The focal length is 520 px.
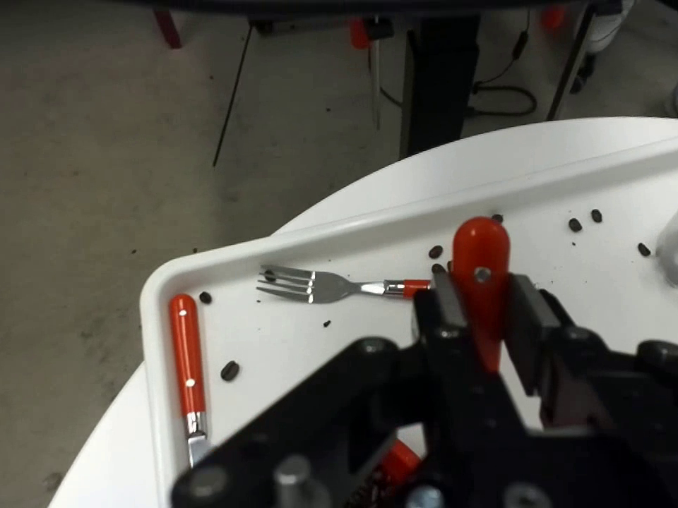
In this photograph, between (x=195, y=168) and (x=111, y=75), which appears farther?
(x=111, y=75)

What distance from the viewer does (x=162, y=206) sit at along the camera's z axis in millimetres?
1217

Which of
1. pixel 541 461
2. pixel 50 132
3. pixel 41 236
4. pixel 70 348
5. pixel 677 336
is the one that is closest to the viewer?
pixel 541 461

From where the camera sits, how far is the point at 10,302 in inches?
45.50

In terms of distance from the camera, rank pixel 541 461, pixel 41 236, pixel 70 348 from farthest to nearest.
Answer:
1. pixel 41 236
2. pixel 70 348
3. pixel 541 461

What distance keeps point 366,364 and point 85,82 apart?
151.3 centimetres

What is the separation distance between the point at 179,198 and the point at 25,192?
364 millimetres

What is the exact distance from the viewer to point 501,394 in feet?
0.318

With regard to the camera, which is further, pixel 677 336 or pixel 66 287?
pixel 66 287

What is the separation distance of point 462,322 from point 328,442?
0.052 metres

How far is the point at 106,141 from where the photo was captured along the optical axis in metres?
1.309

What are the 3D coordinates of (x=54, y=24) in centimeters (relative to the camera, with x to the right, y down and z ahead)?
(-77.5, -63.1, 149.3)

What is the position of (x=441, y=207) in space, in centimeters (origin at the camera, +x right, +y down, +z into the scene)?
(7.8, -3.5, 38.6)

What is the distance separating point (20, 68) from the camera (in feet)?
4.702

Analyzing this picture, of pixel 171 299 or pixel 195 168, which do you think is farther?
pixel 195 168

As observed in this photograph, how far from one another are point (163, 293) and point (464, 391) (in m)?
0.307

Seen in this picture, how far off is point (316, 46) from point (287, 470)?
1.424m

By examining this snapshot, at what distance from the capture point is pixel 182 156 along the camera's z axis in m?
1.267

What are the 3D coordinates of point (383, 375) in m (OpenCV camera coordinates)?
(0.010, 0.026, 0.112)

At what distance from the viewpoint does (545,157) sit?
0.425m

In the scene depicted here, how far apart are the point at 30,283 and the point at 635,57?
1.537m

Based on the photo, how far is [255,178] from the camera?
122.3cm

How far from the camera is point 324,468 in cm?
9.8
